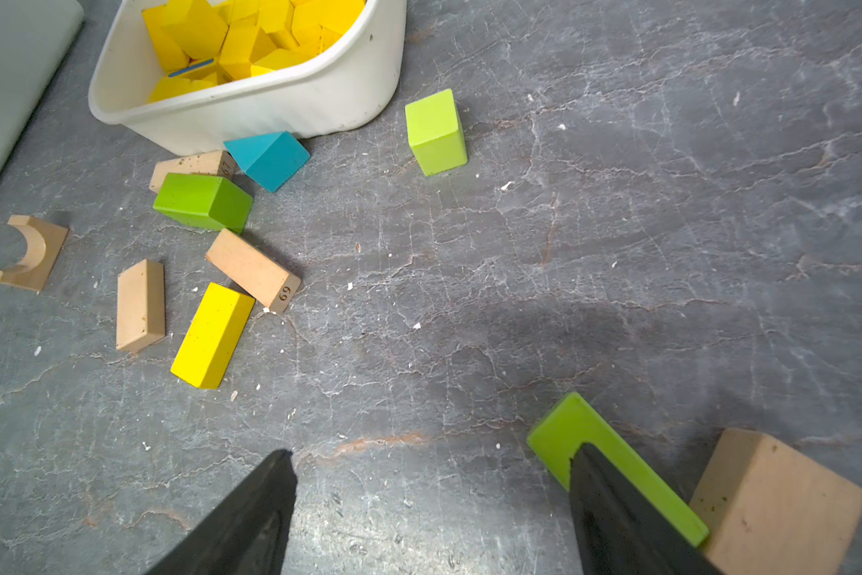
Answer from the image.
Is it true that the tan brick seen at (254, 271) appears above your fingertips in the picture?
Yes.
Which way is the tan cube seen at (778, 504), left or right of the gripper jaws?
Right, I think.
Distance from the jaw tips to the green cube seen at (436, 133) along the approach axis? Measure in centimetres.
Roughly 15.0 centimetres.
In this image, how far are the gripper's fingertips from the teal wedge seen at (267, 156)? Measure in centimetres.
Roughly 22.7 centimetres.
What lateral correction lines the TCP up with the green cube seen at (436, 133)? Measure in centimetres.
Estimate: 0.4 centimetres right.
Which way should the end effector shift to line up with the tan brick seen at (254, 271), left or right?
Left, that's it.
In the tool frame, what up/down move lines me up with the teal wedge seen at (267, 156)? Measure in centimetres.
Go 5.3 centimetres up.
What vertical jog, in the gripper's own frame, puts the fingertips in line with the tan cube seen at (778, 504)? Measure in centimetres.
Go 2.5 centimetres down.
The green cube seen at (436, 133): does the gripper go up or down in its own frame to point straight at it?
Move up.
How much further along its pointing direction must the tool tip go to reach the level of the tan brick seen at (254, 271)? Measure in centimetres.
Around 14.5 centimetres forward.
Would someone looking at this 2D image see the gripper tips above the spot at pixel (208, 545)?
Yes.
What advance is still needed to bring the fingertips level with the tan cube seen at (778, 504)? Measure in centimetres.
Still 0.9 centimetres.
